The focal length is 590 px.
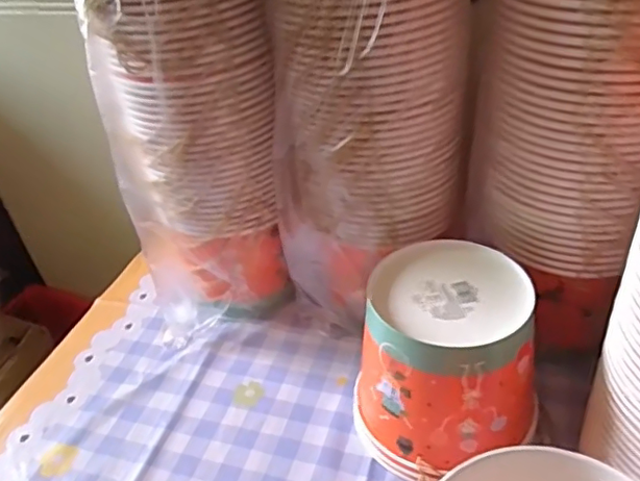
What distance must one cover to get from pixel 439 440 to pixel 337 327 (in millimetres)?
216

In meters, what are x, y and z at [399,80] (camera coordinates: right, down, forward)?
(0.063, -0.126, 0.471)

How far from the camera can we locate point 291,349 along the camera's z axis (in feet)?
2.188

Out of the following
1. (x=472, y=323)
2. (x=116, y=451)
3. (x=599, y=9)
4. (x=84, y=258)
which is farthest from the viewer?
(x=84, y=258)

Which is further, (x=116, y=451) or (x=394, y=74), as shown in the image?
(x=116, y=451)

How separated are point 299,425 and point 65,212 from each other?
76.6cm

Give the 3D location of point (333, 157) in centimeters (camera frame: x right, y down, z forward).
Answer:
(1.1, -7.3, 52.3)

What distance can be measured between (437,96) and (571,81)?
0.104m

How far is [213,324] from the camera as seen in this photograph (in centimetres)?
69.9

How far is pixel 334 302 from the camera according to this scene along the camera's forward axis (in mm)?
628

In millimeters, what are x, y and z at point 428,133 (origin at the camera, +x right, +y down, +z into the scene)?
(93, -92, 511)

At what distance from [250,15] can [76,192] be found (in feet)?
2.414

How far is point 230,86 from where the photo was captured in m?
0.540

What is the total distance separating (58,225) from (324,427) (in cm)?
78.9

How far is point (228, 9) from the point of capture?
0.510m

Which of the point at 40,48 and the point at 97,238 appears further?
the point at 97,238

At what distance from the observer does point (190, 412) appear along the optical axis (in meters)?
0.605

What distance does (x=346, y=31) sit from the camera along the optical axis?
450 mm

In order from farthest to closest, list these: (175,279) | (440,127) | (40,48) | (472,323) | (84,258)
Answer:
(84,258)
(40,48)
(175,279)
(440,127)
(472,323)

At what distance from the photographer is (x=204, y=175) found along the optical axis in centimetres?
58.3

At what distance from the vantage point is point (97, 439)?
0.587 m

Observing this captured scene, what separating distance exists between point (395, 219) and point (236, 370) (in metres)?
0.246

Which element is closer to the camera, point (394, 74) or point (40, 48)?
point (394, 74)
